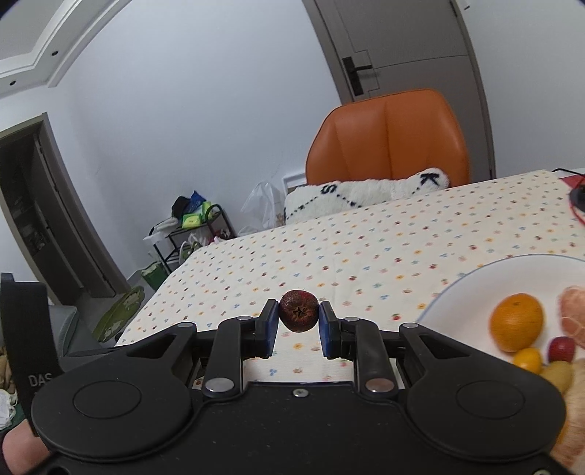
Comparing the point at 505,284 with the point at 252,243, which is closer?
the point at 505,284

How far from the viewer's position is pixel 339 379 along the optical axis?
0.19 meters

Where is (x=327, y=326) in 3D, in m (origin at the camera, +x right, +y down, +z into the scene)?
(0.010, 0.033, 0.102)

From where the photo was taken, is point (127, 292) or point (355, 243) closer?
point (355, 243)

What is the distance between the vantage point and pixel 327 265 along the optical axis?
33.0 cm

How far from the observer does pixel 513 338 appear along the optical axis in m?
0.12

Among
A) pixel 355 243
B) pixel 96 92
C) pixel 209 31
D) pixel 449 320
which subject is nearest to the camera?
pixel 449 320

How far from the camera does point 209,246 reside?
20.57 inches

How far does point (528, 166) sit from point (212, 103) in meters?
1.83

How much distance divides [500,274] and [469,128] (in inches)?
61.76

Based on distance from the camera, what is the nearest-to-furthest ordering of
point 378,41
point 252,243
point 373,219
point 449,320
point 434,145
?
1. point 449,320
2. point 373,219
3. point 252,243
4. point 434,145
5. point 378,41

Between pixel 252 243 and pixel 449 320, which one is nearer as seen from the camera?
pixel 449 320

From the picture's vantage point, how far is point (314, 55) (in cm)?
127.3

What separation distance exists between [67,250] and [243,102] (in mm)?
2549

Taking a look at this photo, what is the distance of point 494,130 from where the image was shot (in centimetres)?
119.9

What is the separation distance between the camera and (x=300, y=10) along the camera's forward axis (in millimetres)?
1130

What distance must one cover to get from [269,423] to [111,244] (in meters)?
2.89

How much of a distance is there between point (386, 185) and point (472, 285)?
1.636ft

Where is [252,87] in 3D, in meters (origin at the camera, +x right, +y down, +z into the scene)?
(-0.287, -0.921, 1.425)

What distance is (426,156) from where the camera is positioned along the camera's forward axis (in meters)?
0.60

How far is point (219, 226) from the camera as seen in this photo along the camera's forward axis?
1.84 m

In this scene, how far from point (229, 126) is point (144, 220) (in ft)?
3.85

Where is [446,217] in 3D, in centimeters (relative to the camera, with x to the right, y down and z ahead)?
(19.4, -3.2, 32.6)
